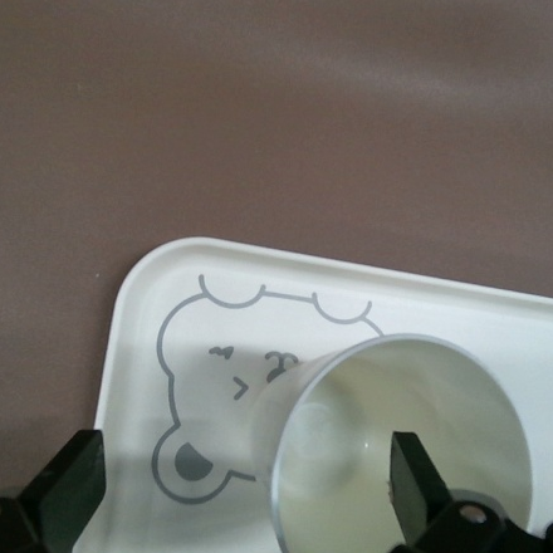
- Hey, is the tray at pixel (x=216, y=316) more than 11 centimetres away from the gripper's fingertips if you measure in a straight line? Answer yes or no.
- No.
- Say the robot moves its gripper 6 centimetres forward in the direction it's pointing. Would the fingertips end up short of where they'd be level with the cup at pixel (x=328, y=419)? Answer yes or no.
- No.
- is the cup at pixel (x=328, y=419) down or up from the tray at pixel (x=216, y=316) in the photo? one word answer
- Down.
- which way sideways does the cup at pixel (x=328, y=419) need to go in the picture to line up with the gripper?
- Left.
